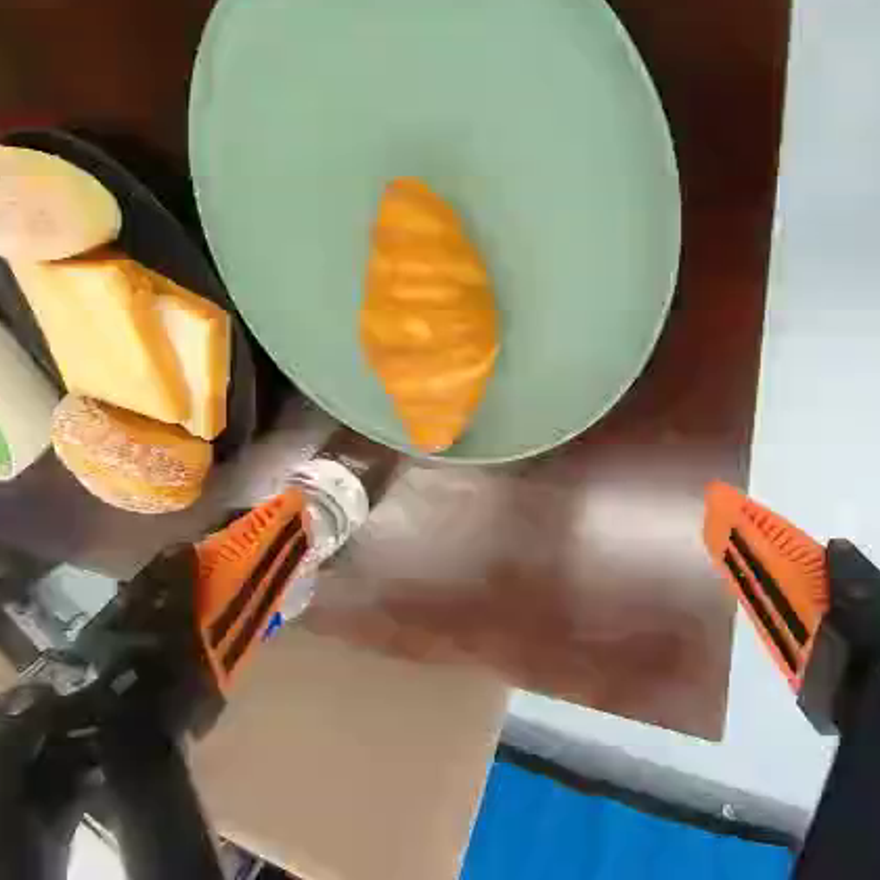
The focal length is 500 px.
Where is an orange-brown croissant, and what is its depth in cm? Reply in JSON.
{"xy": [428, 317], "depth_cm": 22.7}
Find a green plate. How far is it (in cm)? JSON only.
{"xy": [306, 147], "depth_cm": 24.5}
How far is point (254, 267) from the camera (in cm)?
28.5
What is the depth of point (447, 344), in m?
0.233
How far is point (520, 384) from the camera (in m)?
0.267
